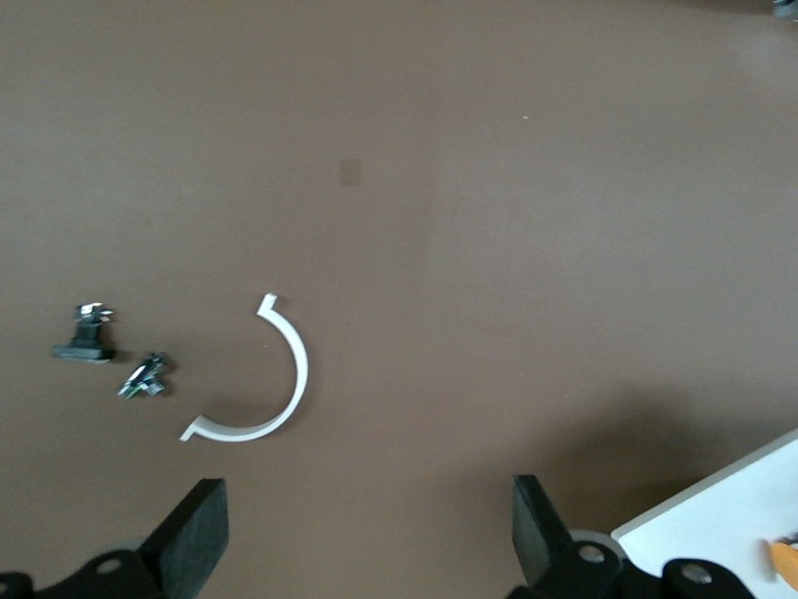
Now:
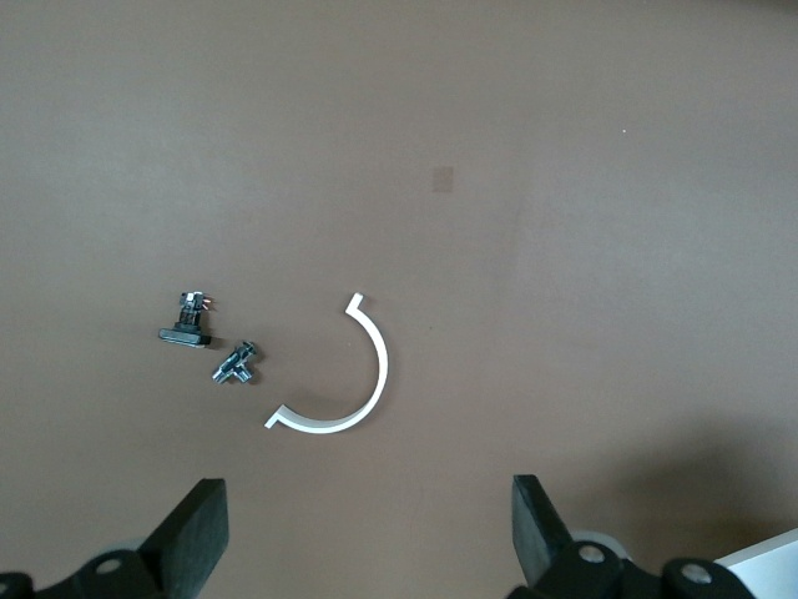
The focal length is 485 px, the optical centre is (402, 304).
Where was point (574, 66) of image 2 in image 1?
[473, 53]
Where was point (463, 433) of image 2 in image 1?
[389, 427]
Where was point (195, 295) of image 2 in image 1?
[93, 307]
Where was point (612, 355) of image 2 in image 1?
[529, 337]
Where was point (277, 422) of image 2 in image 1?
[194, 434]
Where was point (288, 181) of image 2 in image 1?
[187, 180]
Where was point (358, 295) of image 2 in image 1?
[270, 295]
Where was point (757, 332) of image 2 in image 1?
[660, 305]
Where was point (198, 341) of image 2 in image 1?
[100, 355]
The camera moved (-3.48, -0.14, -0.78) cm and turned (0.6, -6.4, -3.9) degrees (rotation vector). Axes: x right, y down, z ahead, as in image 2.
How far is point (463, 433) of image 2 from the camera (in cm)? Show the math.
Same point in image 1: (389, 427)
Lens distortion: small
Corrected for the turn = (389, 427) rotated by (-0.6, 6.4, 3.9) degrees = (435, 433)
Disparity in x = 435 - 463 = -28 px
Pixels from centre = 435 - 402 = 33 px
Depth = (focal length * move right - pixels from centre * move ahead) / disparity = (485 * (-3.48) - 33 * (-0.78)) / (-28) = (-1687.8 - (-25.74)) / (-28) = -1662.06 / (-28) = 59.4 cm
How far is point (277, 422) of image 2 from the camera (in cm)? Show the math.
Same point in image 1: (194, 434)
Lens distortion: small
Corrected for the turn = (194, 434) rotated by (-0.6, 6.4, 3.9) degrees = (247, 422)
Disparity in x = 247 - 277 = -30 px
Pixels from centre = 247 - 402 = -155 px
Depth = (focal length * move right - pixels from centre * move ahead) / disparity = (485 * (-3.48) - (-155) * (-0.78)) / (-30) = (-1687.8 - 120.9) / (-30) = -1808.7 / (-30) = 60.3 cm
